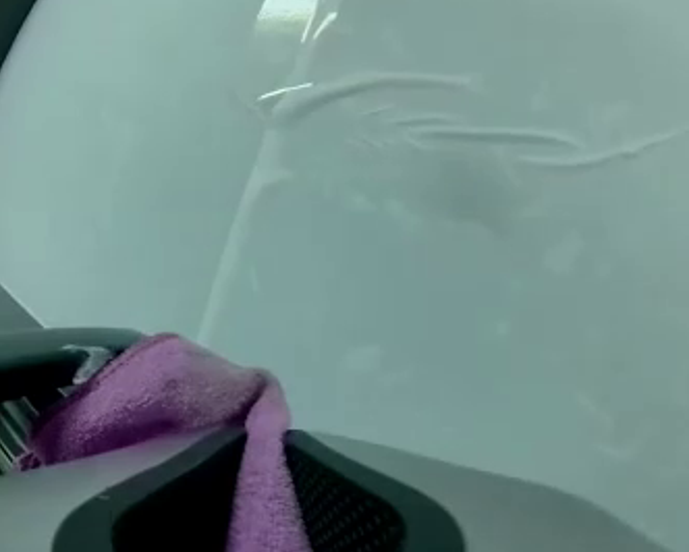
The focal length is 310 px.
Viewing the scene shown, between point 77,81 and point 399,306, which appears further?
point 77,81

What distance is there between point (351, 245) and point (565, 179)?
3.79 inches

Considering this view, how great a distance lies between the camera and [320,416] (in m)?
0.134

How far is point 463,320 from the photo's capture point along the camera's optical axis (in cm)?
12.7

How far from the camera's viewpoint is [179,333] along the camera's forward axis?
5.66 inches

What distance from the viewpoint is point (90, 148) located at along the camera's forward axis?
15.5 centimetres

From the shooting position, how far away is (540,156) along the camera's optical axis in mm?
123

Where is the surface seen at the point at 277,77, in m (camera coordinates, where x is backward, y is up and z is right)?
(-0.139, 0.100, -0.030)

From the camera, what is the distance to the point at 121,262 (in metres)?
0.149

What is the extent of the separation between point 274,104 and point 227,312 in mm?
104

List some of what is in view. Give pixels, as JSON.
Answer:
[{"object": "cloth", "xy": [160, 387]}, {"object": "pale glass", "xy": [488, 204]}]

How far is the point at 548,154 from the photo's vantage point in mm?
123

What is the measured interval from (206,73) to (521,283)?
0.187 meters

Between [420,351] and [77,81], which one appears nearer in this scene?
[420,351]

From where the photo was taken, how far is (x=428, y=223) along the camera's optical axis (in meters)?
0.129

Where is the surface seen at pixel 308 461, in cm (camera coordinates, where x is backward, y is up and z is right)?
(-8.9, -5.8, -1.0)

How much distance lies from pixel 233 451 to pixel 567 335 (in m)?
0.136
